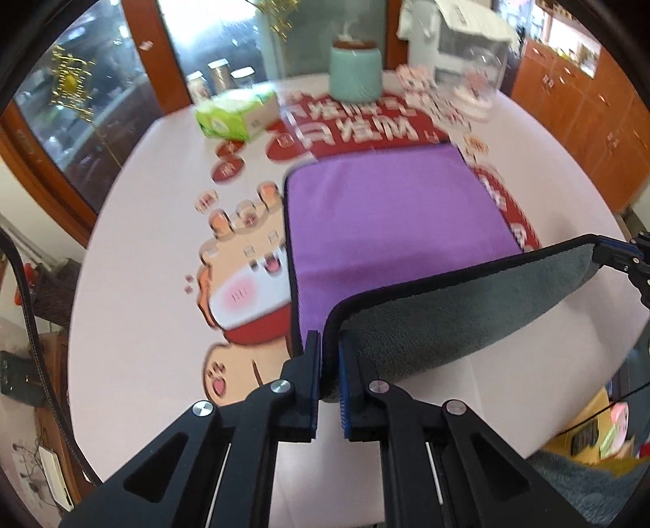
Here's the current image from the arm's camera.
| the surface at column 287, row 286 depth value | 0.253 meters |
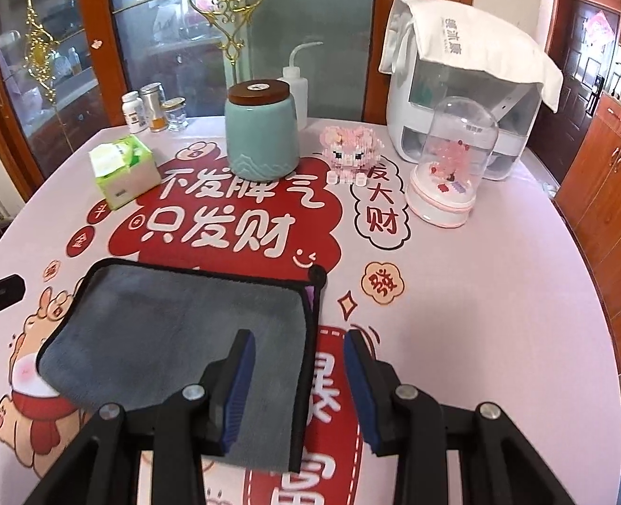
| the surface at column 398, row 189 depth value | 0.431 meters |
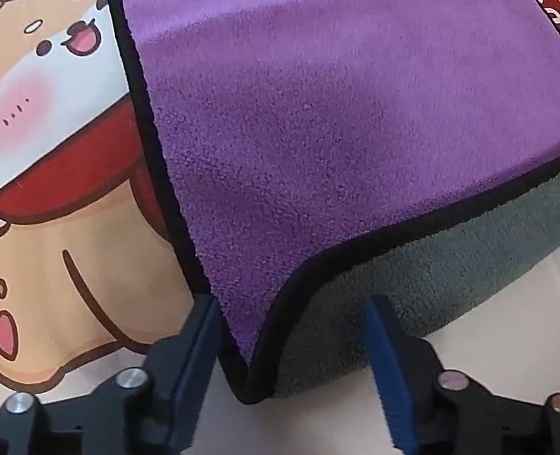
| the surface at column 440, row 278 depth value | 0.133 meters |
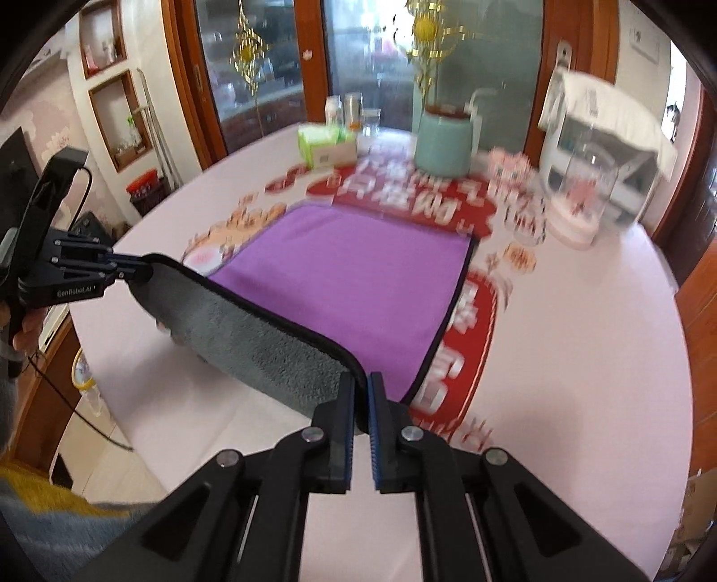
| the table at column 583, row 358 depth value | 0.240 meters |
